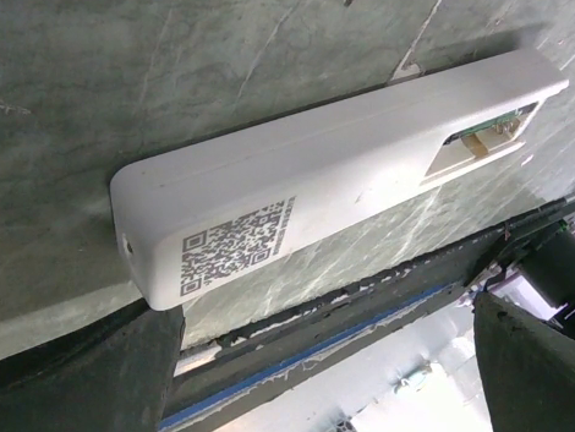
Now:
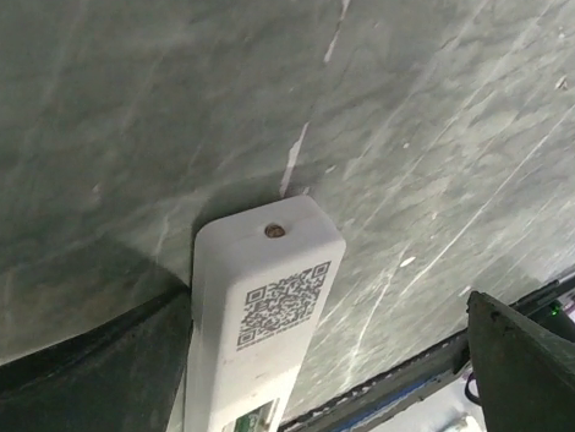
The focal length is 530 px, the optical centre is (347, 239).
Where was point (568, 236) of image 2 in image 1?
out of view
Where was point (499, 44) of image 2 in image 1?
out of view
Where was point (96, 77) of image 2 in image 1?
out of view
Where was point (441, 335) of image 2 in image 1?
[486, 223]
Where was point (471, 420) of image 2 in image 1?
[437, 367]
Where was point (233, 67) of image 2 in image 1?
out of view
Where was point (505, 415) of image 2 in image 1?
on the gripper
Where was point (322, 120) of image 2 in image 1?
out of view
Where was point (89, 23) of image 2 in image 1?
out of view
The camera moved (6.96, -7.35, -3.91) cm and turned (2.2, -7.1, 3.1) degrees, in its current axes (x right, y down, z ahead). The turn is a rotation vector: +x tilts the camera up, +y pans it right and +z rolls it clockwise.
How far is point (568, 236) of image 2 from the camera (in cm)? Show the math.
Match in image 1: out of view, so can't triangulate
Estimated depth ≈ 39.7 cm
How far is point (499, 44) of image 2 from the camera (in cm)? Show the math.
Match in image 1: out of view, so can't triangulate
Estimated depth ≈ 15.4 cm
